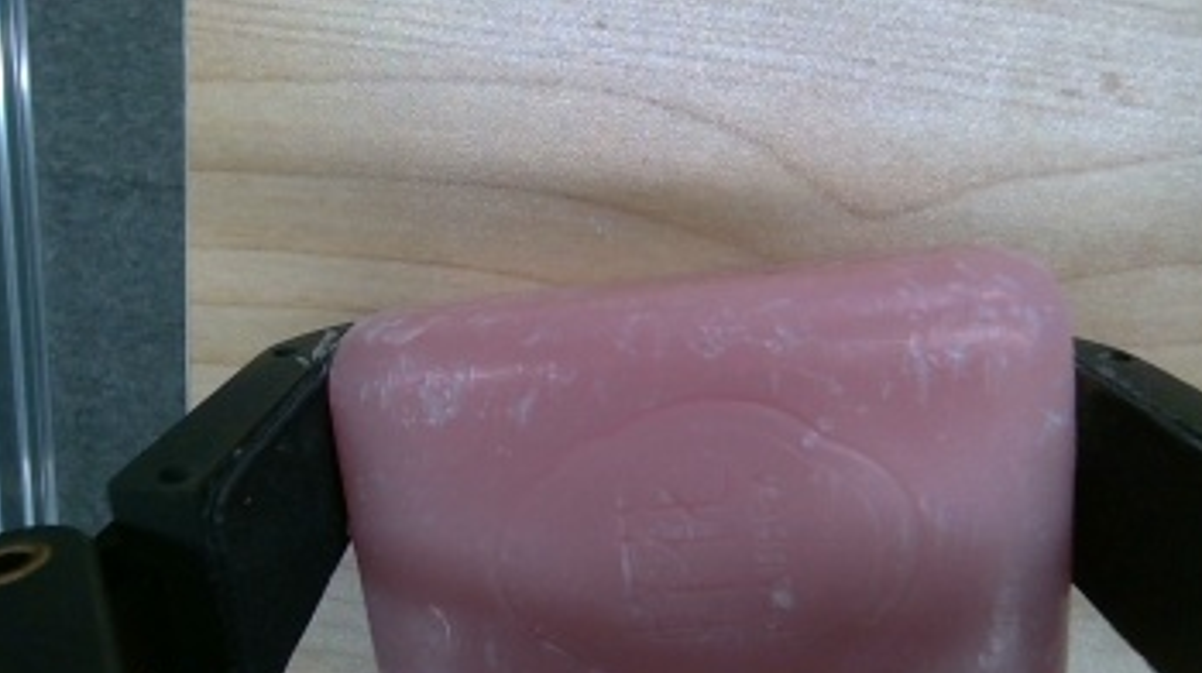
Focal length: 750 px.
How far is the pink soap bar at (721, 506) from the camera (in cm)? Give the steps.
True span ~ 7.4 cm
Endpoints: (353, 531), (1070, 484)
Apparent span = sqrt((1070 - 353)**2 + (531 - 484)**2) = 719 px
Depth = focal length * true span / apparent span = 750 * 7.4 / 719 = 7.7 cm
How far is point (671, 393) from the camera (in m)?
0.07
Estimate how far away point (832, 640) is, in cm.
7.6
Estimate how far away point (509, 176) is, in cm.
9.8
